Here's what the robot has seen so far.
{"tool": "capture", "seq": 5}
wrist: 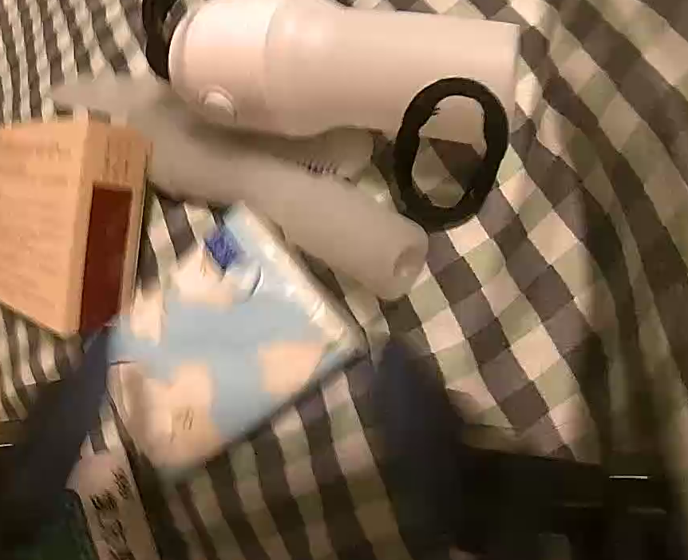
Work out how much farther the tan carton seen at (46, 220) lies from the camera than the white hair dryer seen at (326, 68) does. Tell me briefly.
Approximately 1.0 in.
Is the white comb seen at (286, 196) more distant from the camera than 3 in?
Yes
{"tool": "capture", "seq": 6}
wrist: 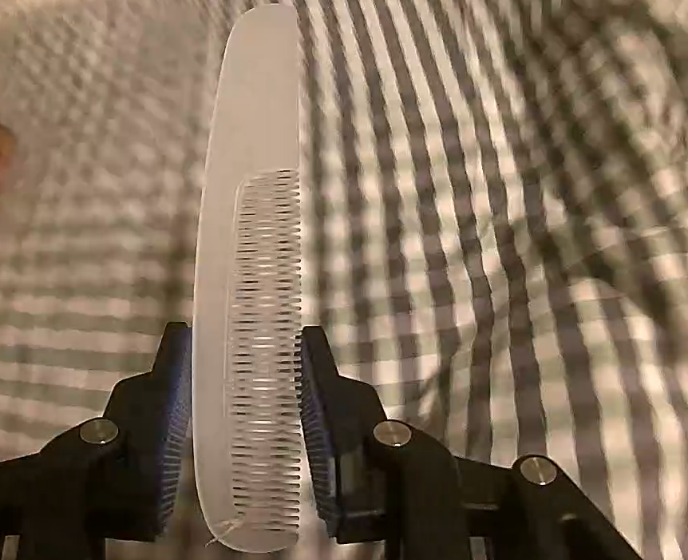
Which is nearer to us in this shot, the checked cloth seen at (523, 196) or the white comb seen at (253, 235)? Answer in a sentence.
The white comb sits closer.
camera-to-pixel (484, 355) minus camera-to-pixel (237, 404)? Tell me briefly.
Approximately 2.4 in.
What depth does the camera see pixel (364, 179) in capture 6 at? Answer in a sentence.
Pixel (364, 179) in capture 6 sits about 9.8 in away.
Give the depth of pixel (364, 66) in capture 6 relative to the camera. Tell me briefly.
Depth: 11.2 in.
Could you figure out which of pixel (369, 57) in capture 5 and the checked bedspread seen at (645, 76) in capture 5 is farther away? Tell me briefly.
Pixel (369, 57) in capture 5, by depth.
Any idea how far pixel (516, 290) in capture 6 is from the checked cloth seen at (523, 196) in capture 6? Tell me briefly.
approx 2.0 in
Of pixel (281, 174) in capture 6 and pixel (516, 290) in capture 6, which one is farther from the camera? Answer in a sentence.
Pixel (516, 290) in capture 6 is farther.
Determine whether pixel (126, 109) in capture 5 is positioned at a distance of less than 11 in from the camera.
Yes
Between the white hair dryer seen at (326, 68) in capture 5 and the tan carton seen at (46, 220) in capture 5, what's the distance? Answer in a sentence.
The distance is about 3.9 in.
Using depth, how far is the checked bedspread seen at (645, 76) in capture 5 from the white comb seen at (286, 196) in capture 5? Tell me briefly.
Looks like 3.7 in.
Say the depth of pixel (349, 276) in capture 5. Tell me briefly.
5.0 in from the camera.
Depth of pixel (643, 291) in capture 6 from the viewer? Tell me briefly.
Somewhere near 6.3 in.
